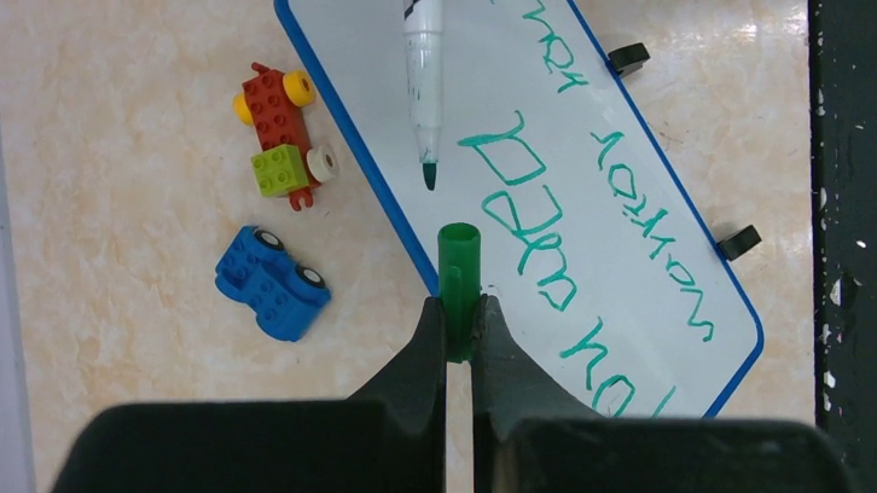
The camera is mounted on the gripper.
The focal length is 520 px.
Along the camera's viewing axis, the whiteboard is 28.2cm out.
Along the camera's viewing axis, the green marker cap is 13.2cm out.
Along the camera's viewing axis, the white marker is 11.6cm out.
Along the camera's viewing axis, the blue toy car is 40.9cm out.
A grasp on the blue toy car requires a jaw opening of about 4.9cm.
